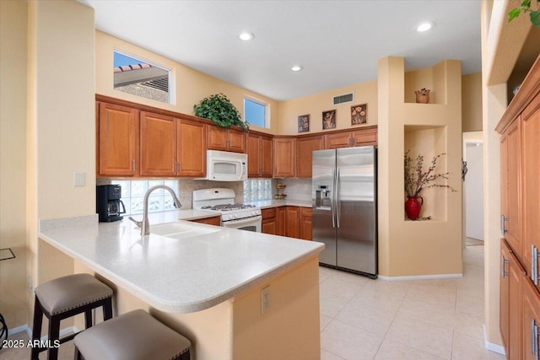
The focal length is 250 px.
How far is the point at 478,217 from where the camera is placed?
207 inches

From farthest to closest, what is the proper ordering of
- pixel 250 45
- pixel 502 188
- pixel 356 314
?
1. pixel 250 45
2. pixel 356 314
3. pixel 502 188

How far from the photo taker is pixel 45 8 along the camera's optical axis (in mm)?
2025

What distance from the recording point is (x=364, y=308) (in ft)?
8.57

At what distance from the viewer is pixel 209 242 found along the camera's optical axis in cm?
165

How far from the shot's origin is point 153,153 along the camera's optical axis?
115 inches

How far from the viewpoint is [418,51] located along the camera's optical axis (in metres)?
3.18

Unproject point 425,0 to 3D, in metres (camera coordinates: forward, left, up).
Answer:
(2.27, -1.40, 1.61)

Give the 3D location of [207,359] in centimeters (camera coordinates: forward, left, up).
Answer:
(115, 28, -82)

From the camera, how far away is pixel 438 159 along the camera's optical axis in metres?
3.49

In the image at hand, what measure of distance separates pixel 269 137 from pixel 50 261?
3421 mm

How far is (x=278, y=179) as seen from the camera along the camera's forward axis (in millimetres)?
5305

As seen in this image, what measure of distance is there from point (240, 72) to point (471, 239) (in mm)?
5753

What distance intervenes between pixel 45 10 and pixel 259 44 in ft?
6.44

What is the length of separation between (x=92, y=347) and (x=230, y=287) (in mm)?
708

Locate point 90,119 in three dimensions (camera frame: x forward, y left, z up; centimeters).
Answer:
(226, 160, 54)

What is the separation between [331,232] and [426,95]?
2308mm

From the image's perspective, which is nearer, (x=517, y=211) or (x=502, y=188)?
(x=517, y=211)

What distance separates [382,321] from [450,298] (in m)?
1.03

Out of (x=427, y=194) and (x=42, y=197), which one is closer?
(x=42, y=197)

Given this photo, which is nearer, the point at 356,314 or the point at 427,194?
the point at 356,314

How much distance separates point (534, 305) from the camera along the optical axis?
1113mm

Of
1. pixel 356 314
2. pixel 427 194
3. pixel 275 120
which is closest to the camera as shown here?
pixel 356 314
